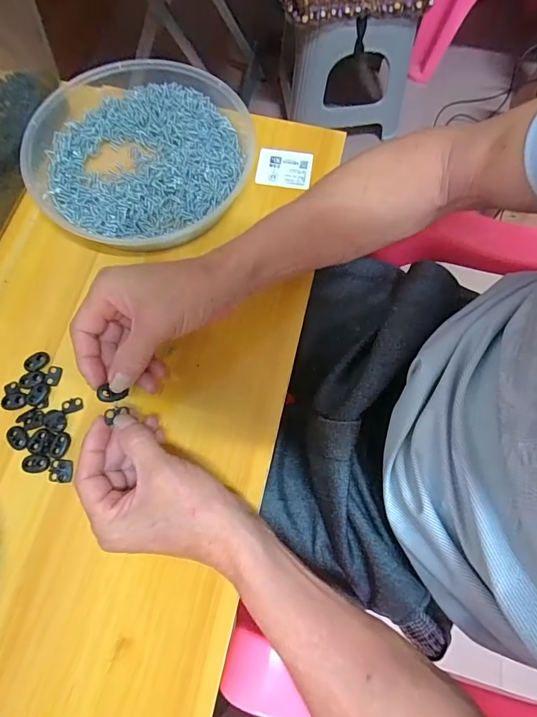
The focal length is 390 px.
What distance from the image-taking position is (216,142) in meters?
0.431

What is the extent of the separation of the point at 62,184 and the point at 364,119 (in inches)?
35.40

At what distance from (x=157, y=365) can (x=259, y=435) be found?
0.107 m

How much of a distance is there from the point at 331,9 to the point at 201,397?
2.868ft

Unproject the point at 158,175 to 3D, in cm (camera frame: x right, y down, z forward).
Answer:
(-11.5, -19.1, 40.9)

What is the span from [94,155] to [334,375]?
35.6 cm

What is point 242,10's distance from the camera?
1014mm

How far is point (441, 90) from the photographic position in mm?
1205

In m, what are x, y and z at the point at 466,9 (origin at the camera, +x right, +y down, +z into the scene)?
(0.497, -0.874, 0.984)

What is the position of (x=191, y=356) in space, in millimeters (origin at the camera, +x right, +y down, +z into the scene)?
(-71, -2, 365)

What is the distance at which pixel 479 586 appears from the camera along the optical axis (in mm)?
279

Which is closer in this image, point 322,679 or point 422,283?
point 322,679

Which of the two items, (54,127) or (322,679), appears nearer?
(322,679)

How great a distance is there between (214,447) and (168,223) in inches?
9.11

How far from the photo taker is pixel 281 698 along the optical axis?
289 millimetres

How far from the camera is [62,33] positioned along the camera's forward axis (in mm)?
809

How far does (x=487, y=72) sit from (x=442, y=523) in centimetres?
143.8

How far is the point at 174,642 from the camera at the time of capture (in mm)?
298

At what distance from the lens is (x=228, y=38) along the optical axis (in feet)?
3.581

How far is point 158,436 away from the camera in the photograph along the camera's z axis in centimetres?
31.0

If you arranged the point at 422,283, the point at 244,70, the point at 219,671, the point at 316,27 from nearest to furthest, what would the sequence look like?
the point at 219,671 < the point at 422,283 < the point at 316,27 < the point at 244,70

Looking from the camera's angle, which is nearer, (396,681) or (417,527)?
(396,681)

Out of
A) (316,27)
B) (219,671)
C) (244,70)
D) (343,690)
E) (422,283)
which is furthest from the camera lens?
(244,70)
